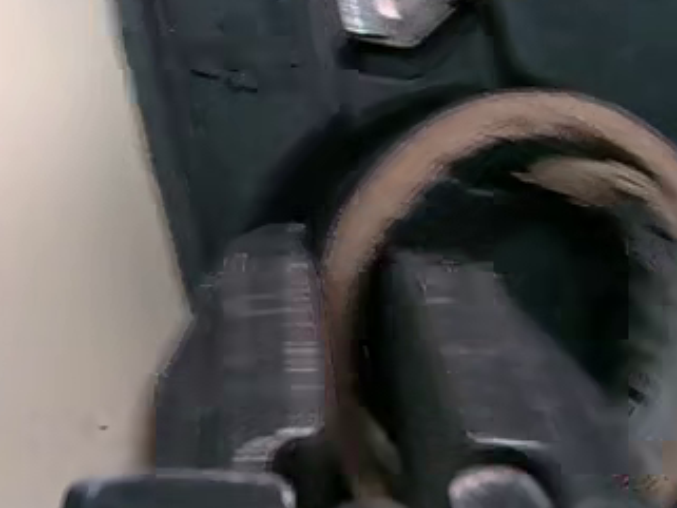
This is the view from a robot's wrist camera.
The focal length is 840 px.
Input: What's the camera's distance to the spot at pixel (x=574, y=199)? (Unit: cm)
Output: 11.3 cm
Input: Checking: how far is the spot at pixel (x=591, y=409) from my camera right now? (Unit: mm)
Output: 69 mm
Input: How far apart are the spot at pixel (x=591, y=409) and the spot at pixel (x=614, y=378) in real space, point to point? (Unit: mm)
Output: 45 mm
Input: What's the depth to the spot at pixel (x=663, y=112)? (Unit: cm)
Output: 10.9 cm
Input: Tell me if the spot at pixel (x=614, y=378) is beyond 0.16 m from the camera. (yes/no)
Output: no
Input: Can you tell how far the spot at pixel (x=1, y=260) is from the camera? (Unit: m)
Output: 0.142 m
